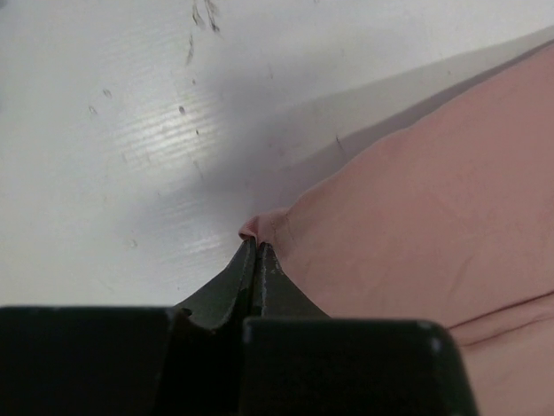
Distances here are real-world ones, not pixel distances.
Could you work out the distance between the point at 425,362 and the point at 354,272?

8.4 in.

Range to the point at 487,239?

9.7 in.

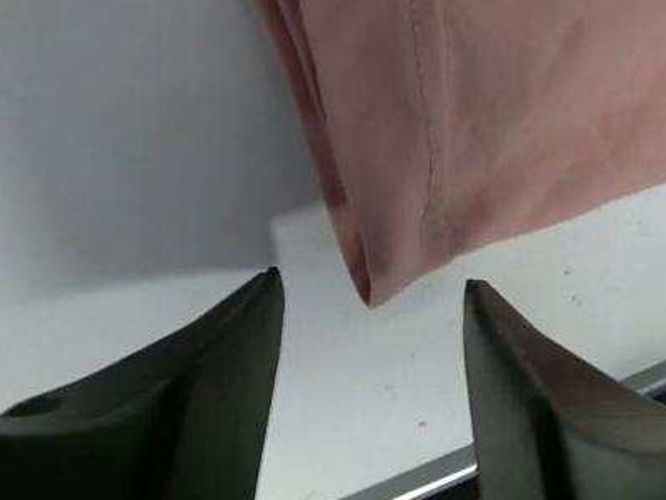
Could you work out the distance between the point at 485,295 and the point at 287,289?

2.3 in.

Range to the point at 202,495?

3.7 in.

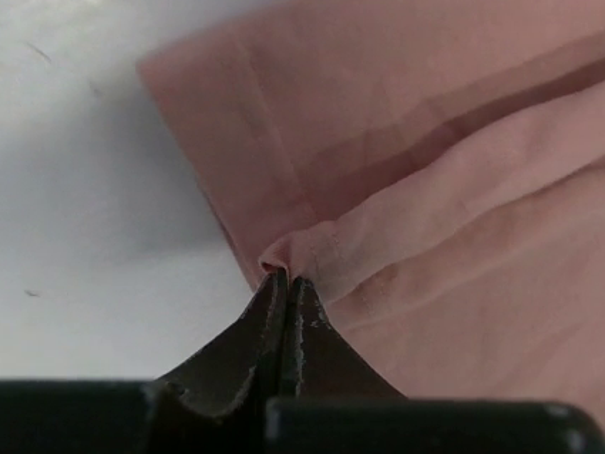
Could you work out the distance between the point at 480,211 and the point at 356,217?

1.5 in.

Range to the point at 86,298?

6.8 in.

